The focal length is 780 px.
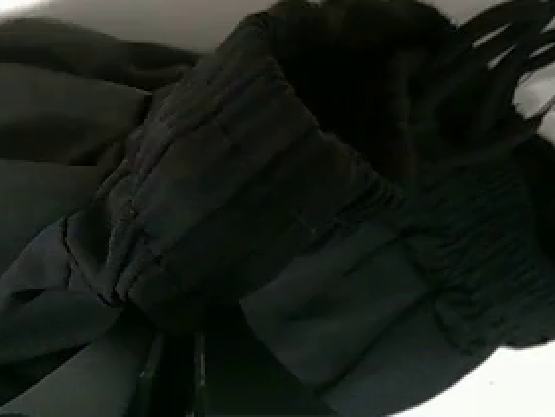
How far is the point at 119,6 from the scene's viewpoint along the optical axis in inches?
9.39

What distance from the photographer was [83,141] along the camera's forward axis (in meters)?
0.227

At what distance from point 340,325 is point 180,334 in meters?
0.147

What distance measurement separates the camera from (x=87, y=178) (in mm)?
218

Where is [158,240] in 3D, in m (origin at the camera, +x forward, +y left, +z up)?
(0.122, 0.019, -0.005)

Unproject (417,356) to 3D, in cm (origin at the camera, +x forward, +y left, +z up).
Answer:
(24.9, -4.4, -4.7)

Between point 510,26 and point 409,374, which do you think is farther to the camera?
point 409,374

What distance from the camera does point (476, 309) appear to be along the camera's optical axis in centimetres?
23.6

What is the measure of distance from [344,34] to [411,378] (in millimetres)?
114

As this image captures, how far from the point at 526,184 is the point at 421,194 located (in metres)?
0.031

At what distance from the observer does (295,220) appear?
12.2cm

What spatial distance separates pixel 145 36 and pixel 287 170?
0.140 meters

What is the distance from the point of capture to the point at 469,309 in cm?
23.7

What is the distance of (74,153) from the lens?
0.744 ft

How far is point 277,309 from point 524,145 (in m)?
0.091

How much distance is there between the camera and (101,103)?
0.226 meters

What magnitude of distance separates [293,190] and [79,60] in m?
0.143

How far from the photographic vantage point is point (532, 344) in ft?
0.791

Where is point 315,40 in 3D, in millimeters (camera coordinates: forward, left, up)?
(197, -9, 43)
